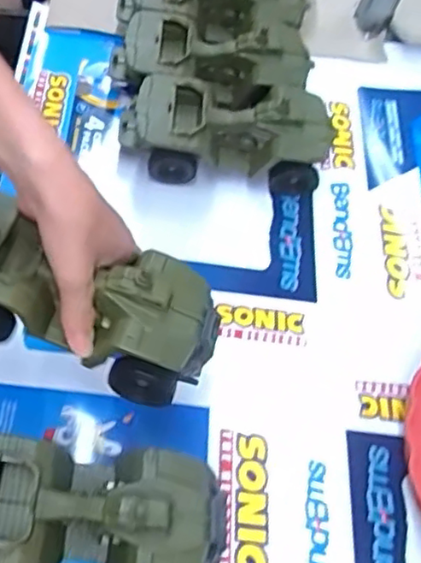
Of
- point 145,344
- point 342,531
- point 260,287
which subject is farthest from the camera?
point 260,287

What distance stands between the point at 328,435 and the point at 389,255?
0.173 meters

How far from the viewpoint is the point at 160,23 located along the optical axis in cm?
56.4

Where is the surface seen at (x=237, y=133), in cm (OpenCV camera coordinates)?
(2.4, -13.5, 55.1)

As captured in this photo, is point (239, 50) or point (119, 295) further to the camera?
point (239, 50)

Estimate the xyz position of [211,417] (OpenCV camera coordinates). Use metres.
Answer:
(-0.002, 0.105, 0.505)

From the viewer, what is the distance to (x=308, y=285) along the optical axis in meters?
0.561

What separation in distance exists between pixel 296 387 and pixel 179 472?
0.469 ft

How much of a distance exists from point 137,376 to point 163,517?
86 mm

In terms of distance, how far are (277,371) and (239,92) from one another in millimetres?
271

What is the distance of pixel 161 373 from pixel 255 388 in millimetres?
143

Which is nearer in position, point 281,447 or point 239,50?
point 281,447

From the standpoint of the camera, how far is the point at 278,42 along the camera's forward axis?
573 millimetres

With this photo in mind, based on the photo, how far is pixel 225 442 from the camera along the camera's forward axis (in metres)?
0.498

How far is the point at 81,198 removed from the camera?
1.156ft

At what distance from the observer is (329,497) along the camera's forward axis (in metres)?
0.491

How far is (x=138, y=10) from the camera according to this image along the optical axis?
1.865ft

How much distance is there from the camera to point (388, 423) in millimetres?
520

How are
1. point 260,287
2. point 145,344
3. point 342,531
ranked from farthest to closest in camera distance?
point 260,287, point 342,531, point 145,344

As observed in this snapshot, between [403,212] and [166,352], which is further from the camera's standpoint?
[403,212]

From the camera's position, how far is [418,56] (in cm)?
67.5

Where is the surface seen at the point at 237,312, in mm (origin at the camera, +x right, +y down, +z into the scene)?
(21, 25, 538)
